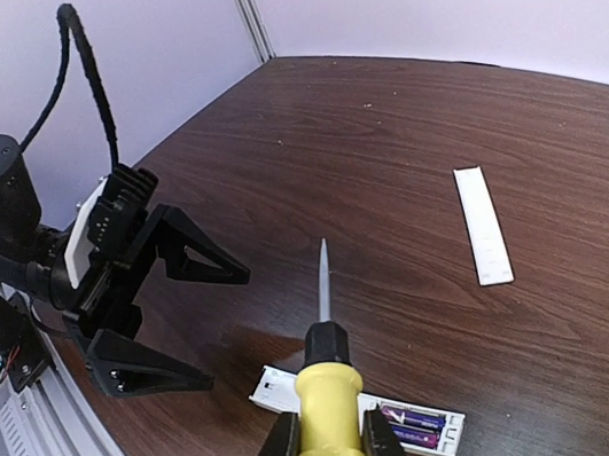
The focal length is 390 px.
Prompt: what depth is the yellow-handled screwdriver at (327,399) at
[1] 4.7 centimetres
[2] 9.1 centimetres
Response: 2

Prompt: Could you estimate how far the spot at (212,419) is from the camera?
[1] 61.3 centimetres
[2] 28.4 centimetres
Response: 2

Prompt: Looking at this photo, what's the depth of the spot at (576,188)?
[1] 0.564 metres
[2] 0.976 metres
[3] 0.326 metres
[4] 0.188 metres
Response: 3

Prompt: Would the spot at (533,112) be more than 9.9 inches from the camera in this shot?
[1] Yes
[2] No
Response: 1

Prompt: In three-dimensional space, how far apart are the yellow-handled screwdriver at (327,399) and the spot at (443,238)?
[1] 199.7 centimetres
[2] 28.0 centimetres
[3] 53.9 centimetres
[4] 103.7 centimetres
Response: 2

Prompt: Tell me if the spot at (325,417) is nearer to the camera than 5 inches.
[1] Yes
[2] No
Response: 1

